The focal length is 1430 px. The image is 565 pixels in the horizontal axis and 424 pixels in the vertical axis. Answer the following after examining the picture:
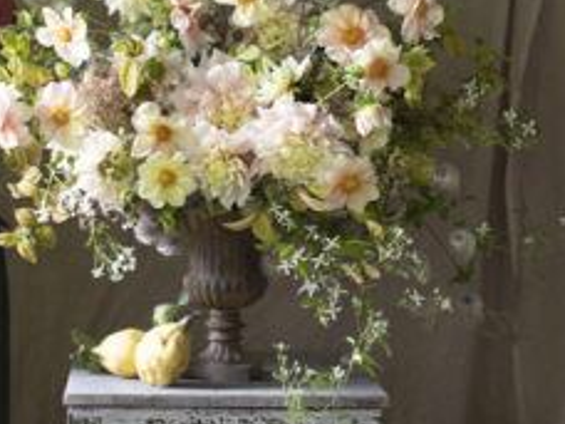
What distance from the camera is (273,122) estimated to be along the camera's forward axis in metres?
2.22

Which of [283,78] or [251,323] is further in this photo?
[251,323]

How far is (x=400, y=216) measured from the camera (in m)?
2.51

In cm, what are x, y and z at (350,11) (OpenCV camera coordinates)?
(11, -32, 230)

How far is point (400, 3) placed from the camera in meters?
2.41

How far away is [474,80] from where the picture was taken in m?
2.55

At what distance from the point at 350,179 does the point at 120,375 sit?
0.60m

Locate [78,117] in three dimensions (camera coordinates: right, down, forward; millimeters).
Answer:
(-327, -151, 2282)

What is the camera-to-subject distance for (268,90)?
7.40 ft

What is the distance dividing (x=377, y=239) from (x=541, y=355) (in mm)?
1058

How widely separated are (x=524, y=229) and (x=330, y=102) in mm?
1024

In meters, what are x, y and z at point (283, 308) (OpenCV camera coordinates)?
(0.00, 0.22, 3.26)

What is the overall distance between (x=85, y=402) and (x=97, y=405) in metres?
0.02

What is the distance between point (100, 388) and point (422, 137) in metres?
0.71

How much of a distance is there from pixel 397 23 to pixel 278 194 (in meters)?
0.65

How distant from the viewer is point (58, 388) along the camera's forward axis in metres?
3.25

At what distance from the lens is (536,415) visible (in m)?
3.29

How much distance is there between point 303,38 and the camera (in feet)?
7.80

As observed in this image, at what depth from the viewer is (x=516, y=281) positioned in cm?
327
